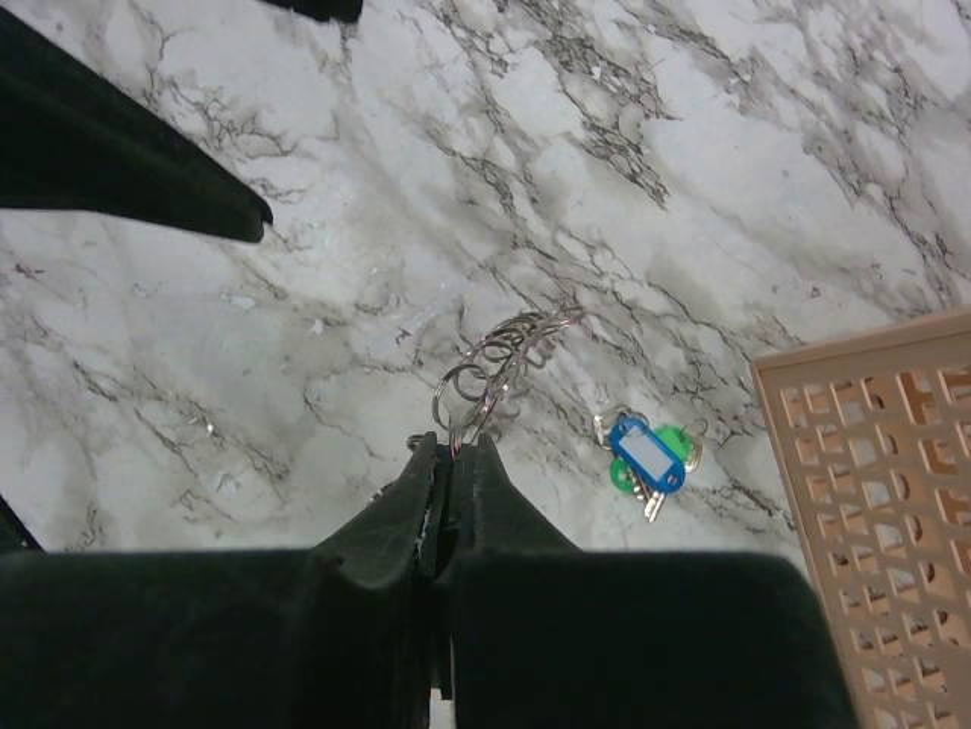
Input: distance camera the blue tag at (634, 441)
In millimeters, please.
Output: 324 millimeters
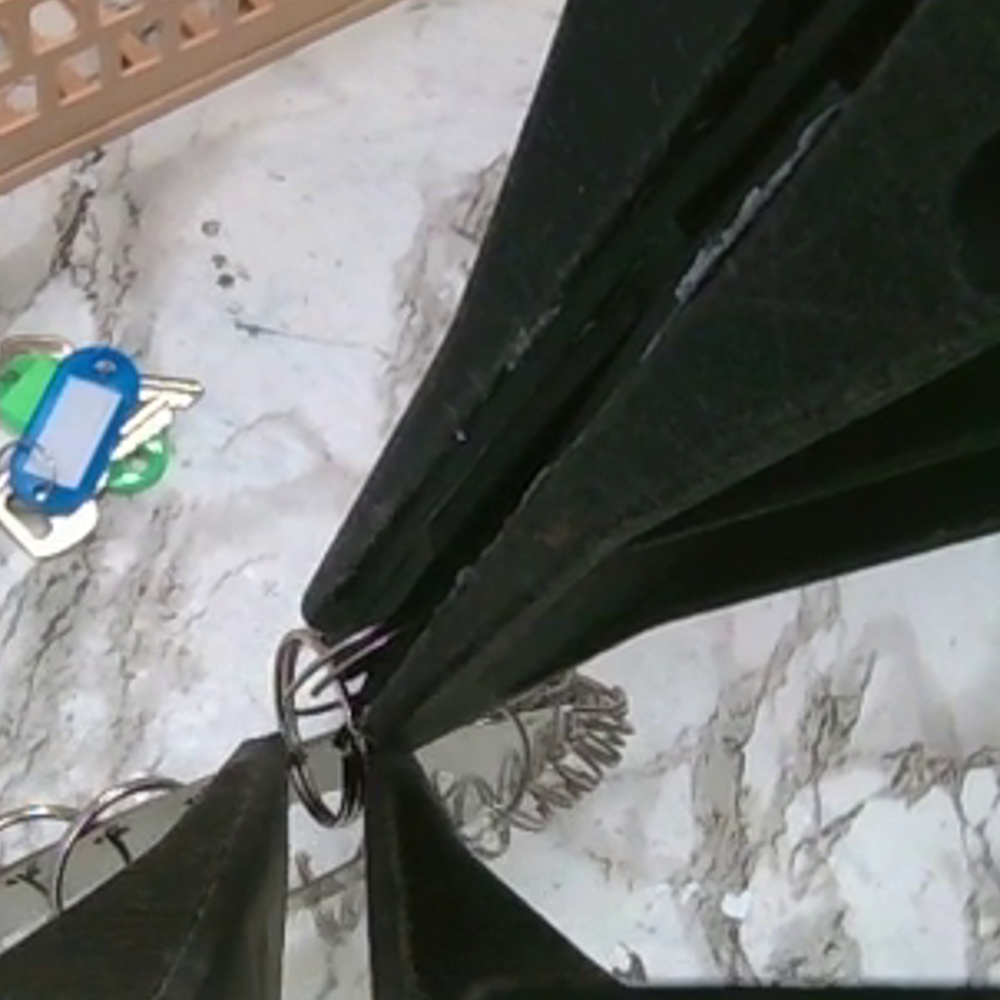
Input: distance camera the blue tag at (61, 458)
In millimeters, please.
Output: 320 millimeters
